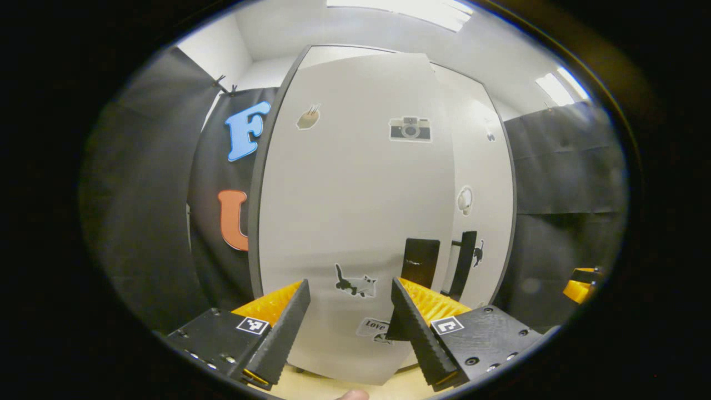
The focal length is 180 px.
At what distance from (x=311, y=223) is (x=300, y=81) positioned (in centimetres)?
29.4

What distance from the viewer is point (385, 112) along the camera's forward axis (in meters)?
0.216

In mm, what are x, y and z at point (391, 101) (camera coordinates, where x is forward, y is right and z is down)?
(216, 54, -169)

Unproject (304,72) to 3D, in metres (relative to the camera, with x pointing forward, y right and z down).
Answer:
(0.249, -0.099, -0.294)

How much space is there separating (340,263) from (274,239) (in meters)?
0.103

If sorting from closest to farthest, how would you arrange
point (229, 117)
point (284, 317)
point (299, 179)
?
point (284, 317) → point (299, 179) → point (229, 117)

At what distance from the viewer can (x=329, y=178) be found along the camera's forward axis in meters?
0.224

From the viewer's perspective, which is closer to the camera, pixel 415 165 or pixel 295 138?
pixel 415 165

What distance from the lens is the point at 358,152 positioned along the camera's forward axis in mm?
219

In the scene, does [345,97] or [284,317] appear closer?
[284,317]

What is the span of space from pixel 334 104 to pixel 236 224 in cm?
74.6

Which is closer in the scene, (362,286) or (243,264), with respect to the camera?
(362,286)

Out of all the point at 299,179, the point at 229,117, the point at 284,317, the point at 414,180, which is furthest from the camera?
the point at 229,117

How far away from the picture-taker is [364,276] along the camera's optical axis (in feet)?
0.681

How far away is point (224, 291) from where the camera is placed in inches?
25.51

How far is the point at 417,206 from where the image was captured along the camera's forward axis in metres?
0.201

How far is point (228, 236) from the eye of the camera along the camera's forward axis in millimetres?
670

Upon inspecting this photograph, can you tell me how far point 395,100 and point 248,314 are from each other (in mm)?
318

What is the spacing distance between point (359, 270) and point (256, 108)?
3.229 ft

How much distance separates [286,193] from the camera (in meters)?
0.232

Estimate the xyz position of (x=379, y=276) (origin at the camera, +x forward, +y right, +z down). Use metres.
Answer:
(0.204, 0.031, 0.105)

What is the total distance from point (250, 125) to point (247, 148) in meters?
0.144

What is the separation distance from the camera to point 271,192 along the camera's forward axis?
236mm
